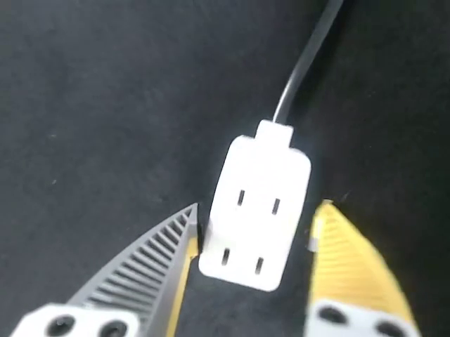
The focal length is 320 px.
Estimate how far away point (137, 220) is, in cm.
13.3
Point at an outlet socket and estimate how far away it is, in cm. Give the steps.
Position in the image: (256, 210)
Opposite edges: (236, 283), (279, 124)
Size in pixels = √((279 − 236)² + (283 − 124)²) = 165 px
Real size ≈ 5.6 cm
Depth = focal length × real size / size in pixels = 320 × 5.6 / 165 = 10.9 cm
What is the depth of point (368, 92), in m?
0.12
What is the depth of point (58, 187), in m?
0.13
